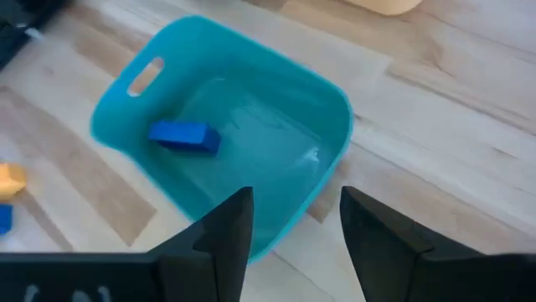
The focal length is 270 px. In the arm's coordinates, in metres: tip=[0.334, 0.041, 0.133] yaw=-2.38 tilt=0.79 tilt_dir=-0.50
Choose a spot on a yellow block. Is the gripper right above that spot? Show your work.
Yellow block: at (12, 172)
Going straight down, the gripper lands at: (331, 233)
Offset right in the picture ≈ -0.392 m
Offset up in the picture ≈ 0.081 m
Picture right, in the arm's axes = (cos(yaw), sin(yaw)) = (cos(-2.38), sin(-2.38)) = (-0.724, -0.690)
Picture up, in the arm's axes = (-sin(yaw), cos(yaw)) = (0.690, -0.724)
Move = offset right · picture right + offset up · picture up = -0.392 · (-0.724, -0.690) + 0.081 · (0.690, -0.724) = (0.340, 0.212) m
New position = tip + move = (0.334, 0.041) + (0.340, 0.212) = (0.674, 0.253) m
Distance to move = √(0.340² + 0.212²) = 0.401 m
Lined up (within 0.02 m)? 0.401 ≥ 0.02, so no
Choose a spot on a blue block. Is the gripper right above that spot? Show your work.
Blue block: at (181, 135)
Going straight down, the gripper lands at: (331, 233)
Offset right in the picture ≈ -0.134 m
Offset up in the picture ≈ 0.092 m
Picture right, in the arm's axes = (cos(yaw), sin(yaw)) = (cos(-2.38), sin(-2.38)) = (-0.724, -0.690)
Picture up, in the arm's axes = (-sin(yaw), cos(yaw)) = (0.690, -0.724)
Move = offset right · picture right + offset up · picture up = -0.134 · (-0.724, -0.690) + 0.092 · (0.690, -0.724) = (0.160, 0.026) m
New position = tip + move = (0.334, 0.041) + (0.160, 0.026) = (0.494, 0.067) m
Distance to move = √(0.160² + 0.026²) = 0.162 m
Lined up (within 0.02 m)? 0.162 ≥ 0.02, so no
